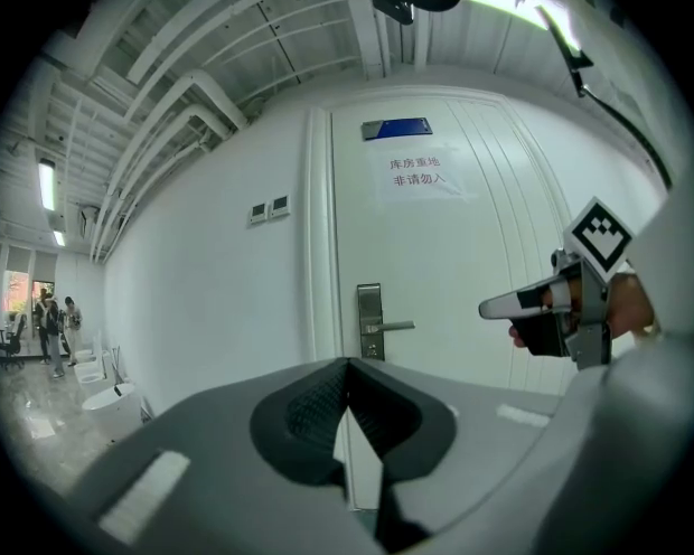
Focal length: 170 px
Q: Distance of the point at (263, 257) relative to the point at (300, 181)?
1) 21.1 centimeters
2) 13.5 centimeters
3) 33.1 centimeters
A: 3
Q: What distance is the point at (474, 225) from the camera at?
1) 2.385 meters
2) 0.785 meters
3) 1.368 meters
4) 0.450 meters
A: 4
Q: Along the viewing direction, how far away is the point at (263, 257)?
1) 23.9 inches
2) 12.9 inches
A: 1
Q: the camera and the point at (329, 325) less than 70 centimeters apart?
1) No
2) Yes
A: 2
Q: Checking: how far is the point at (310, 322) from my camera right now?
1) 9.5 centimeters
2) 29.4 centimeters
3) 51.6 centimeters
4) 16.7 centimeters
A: 3
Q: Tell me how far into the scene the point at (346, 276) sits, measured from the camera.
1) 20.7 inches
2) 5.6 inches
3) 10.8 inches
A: 1
